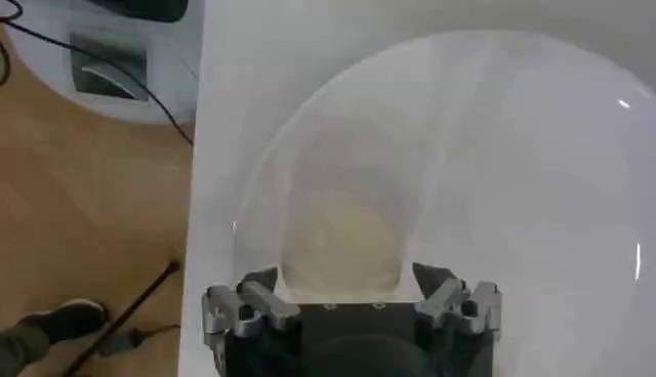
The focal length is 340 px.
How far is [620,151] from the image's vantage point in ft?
0.68

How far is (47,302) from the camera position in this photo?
41.62 inches

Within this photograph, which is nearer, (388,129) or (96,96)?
(388,129)

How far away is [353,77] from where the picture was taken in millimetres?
196

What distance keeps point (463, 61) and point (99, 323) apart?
1286 millimetres

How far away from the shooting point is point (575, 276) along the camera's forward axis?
0.754 feet

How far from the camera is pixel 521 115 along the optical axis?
207 millimetres

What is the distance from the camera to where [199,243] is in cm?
24.3

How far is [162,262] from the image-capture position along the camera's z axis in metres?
1.02

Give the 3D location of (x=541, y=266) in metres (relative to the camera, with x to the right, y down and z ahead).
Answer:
(0.147, 0.051, 0.230)

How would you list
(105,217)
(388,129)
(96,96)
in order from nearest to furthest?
(388,129), (96,96), (105,217)

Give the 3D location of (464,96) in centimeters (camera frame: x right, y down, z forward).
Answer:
(8.2, -5.9, 20.4)

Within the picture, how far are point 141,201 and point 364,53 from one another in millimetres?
978

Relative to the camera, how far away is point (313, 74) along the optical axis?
0.729 feet

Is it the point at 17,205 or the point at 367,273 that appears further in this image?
the point at 17,205

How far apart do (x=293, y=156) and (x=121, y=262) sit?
1.06m

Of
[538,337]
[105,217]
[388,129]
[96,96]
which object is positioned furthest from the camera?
[105,217]

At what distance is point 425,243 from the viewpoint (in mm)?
231

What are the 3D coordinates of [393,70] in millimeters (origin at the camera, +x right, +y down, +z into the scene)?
(37, -72, 196)

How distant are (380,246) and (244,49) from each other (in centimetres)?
16.1

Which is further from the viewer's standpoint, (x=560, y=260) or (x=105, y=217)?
(x=105, y=217)

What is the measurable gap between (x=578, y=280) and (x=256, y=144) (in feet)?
0.80

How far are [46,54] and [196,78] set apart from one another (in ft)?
1.07
